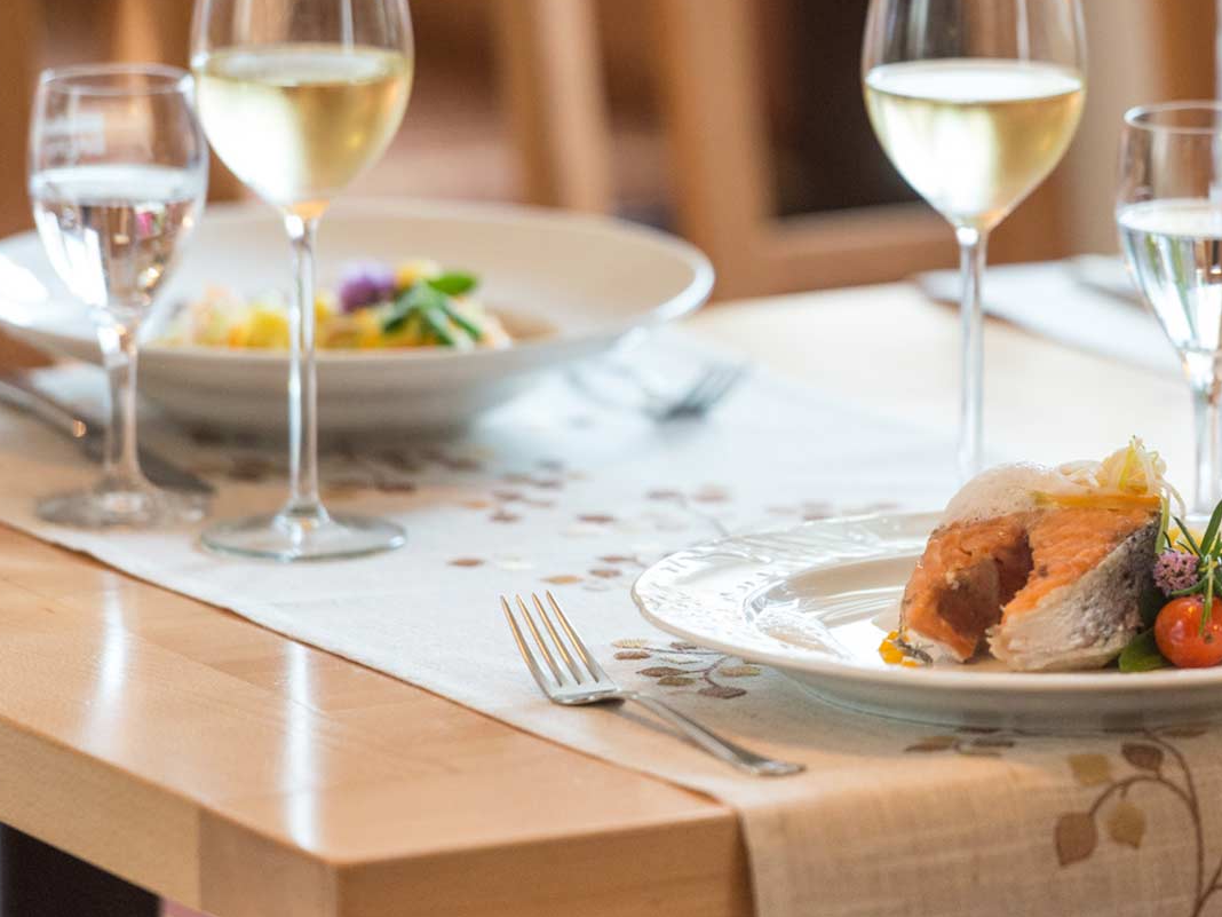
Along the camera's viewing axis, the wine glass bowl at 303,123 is 1.39 m out.
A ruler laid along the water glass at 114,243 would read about 0.16 m.
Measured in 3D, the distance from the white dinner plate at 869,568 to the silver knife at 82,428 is 0.38 m.
